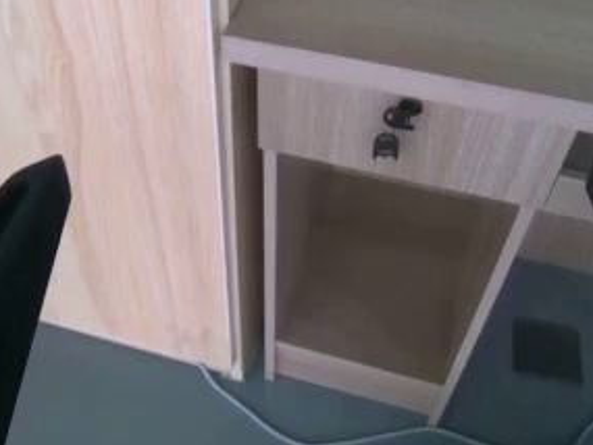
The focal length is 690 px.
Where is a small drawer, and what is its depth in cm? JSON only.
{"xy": [477, 152], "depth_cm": 58.2}
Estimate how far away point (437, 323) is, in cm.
95.9
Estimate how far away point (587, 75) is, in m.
0.532
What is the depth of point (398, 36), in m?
0.561
